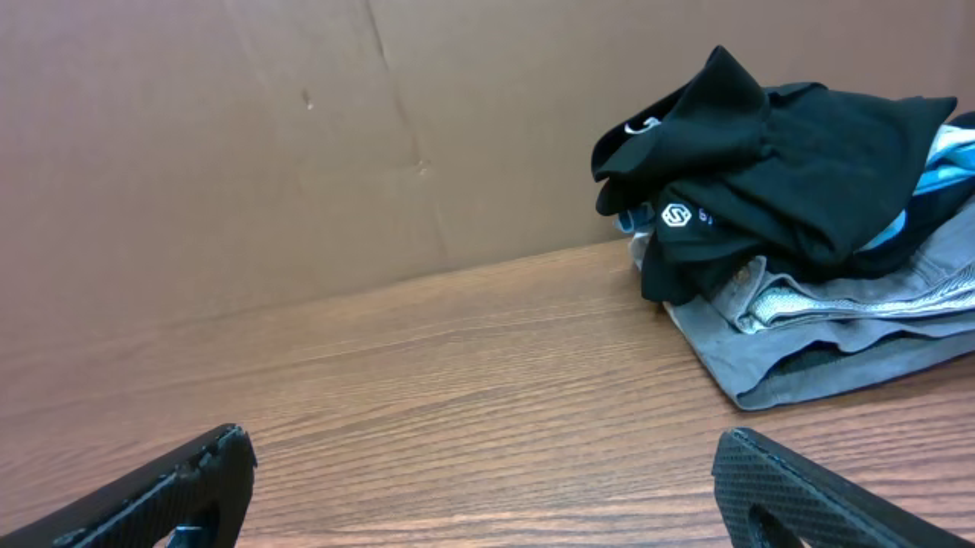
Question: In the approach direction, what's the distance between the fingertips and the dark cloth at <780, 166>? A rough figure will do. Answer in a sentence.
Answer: The dark cloth at <780, 166> is 27 cm ahead.

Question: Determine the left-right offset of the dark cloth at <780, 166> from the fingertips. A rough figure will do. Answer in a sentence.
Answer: That's 21 cm right.

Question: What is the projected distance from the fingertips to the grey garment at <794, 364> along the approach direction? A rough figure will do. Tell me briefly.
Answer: Something like 20 cm.

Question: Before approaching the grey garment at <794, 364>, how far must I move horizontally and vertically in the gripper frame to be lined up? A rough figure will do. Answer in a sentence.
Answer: Move 21 cm right and 12 cm down.

